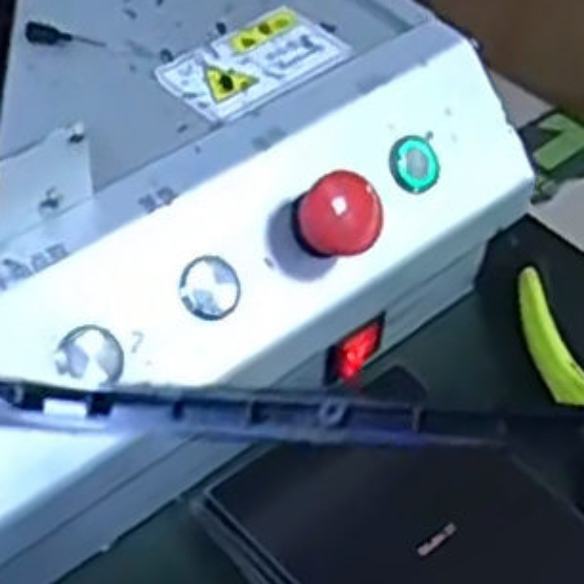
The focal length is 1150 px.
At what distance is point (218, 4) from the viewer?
1.520 ft

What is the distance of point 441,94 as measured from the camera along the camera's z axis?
0.448 meters

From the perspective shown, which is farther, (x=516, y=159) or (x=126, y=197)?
(x=516, y=159)

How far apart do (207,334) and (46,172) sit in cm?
7.3

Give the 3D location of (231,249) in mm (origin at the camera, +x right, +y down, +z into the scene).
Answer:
(-20, -14, 394)

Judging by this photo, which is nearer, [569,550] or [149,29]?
[569,550]

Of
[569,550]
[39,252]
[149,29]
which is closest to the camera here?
[39,252]

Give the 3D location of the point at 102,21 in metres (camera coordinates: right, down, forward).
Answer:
(-0.072, -0.102, 0.449)

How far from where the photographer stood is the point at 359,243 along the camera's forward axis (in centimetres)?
40.1

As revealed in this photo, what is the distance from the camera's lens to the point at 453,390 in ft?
1.563

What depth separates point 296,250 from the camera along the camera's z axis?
1.324 ft

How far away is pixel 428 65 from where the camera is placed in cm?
44.9

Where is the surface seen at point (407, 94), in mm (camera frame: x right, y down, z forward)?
(43, -73, 441)

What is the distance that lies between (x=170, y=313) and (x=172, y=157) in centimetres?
5.8

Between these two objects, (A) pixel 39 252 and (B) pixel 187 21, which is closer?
(A) pixel 39 252

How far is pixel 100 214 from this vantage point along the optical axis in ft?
1.243

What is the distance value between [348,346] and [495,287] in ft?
0.291

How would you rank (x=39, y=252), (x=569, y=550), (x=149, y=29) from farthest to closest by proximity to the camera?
(x=149, y=29), (x=569, y=550), (x=39, y=252)

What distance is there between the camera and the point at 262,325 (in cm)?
39.3

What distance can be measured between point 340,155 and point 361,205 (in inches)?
1.01

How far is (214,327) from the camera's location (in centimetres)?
38.4

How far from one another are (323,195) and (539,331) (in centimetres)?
14.1
